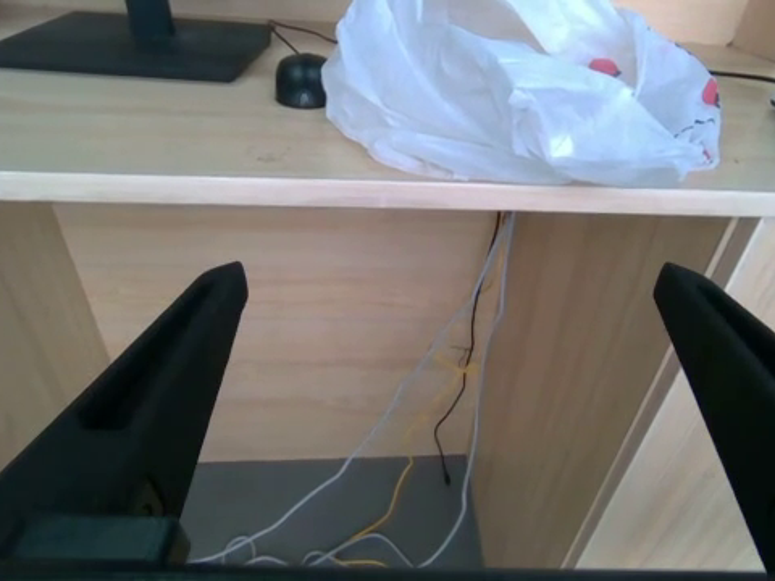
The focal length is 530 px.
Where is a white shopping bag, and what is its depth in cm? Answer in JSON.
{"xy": [530, 91], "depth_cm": 29.4}
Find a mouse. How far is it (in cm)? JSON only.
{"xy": [299, 79], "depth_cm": 42.3}
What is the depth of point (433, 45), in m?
0.317
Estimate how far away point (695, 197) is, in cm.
35.5
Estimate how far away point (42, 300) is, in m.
0.771
